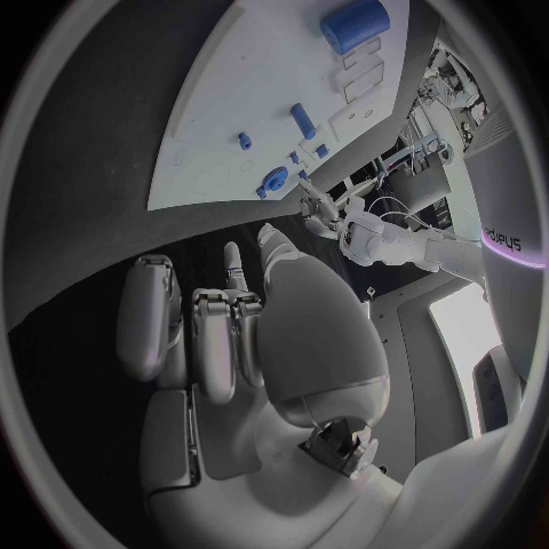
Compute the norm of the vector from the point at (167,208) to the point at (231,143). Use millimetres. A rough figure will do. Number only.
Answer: 137
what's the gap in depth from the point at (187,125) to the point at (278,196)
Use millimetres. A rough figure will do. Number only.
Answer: 339
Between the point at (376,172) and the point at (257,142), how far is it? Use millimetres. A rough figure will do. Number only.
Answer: 1732
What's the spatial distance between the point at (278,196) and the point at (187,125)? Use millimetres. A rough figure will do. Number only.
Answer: 362
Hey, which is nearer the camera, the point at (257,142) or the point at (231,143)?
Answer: point at (231,143)
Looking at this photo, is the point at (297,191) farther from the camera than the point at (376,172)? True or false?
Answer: False.
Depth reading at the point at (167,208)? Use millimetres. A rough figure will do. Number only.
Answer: 206
